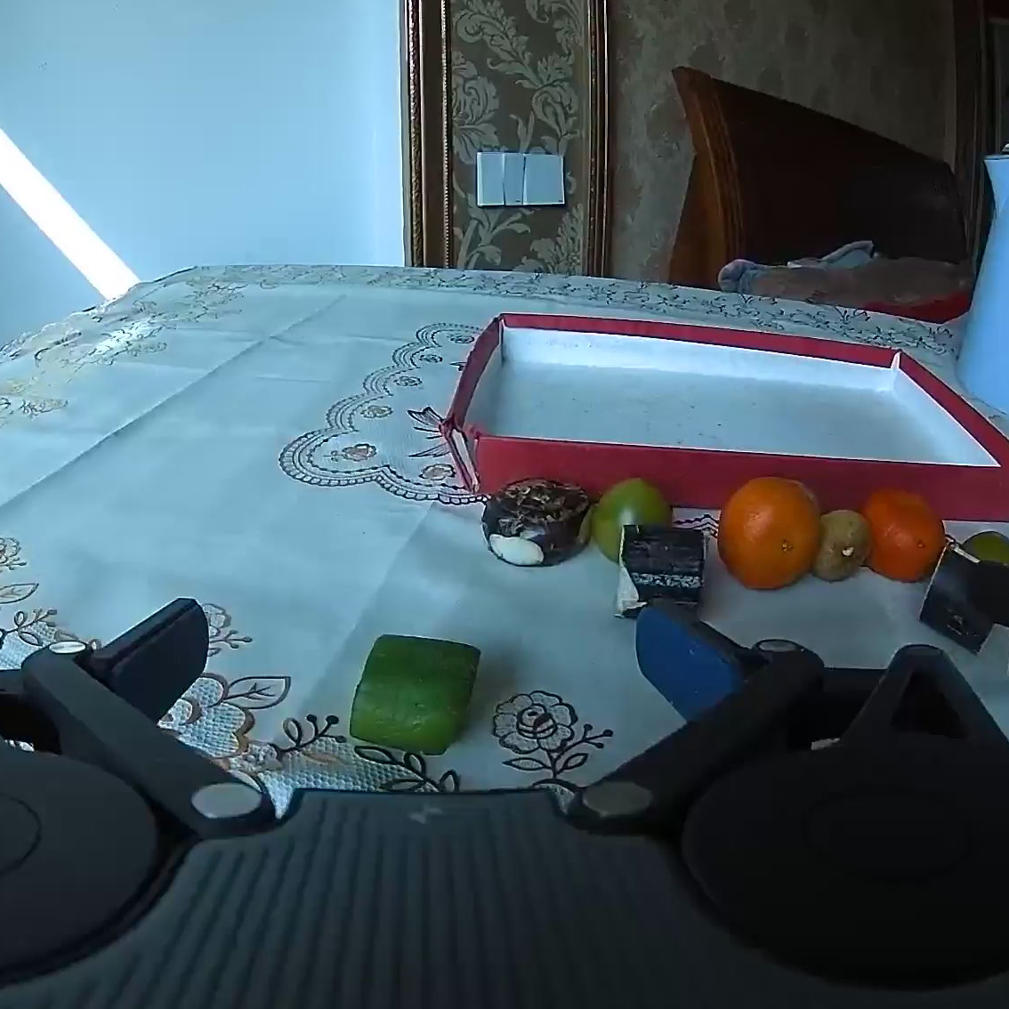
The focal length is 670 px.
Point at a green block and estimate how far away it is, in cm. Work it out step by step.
Location: (413, 693)
Opposite edges: (359, 682), (468, 704)
Apparent size = sqrt((468 - 359)**2 + (704 - 682)**2) = 111 px
Real size ~ 2.9 cm
Distance = focal length * real size / apparent size = 670 * 2.9 / 111 = 17.5 cm
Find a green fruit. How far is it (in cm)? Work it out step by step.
Location: (631, 500)
Opposite edges: (593, 539), (658, 492)
Apparent size = sqrt((658 - 593)**2 + (539 - 492)**2) = 80 px
Real size ~ 3.2 cm
Distance = focal length * real size / apparent size = 670 * 3.2 / 80 = 26.8 cm
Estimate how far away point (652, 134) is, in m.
1.205
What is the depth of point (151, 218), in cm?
88.8
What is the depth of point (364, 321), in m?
0.568
